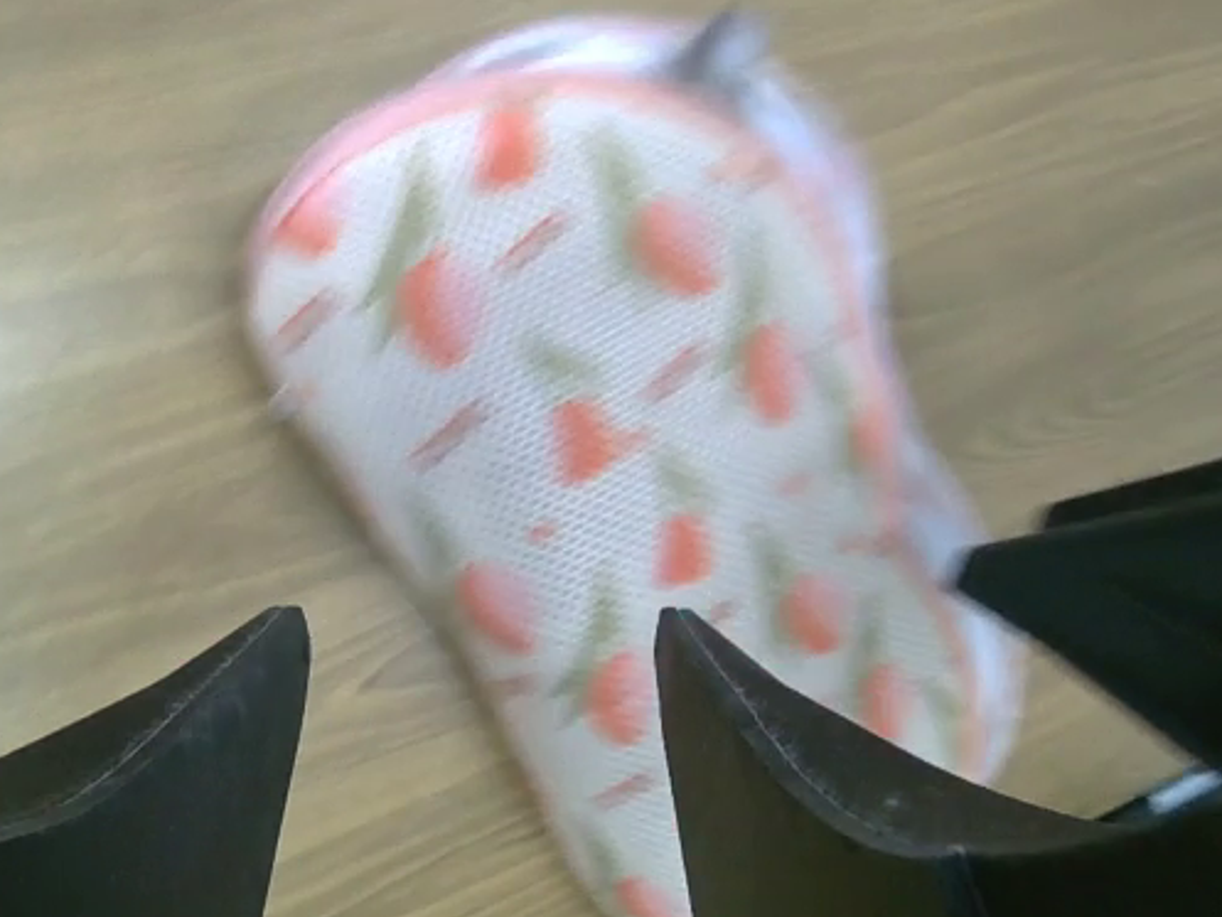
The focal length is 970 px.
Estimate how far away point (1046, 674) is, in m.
0.41
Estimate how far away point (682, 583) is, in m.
0.28
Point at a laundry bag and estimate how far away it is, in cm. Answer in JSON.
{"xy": [566, 293], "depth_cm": 26.0}
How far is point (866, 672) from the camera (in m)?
0.31
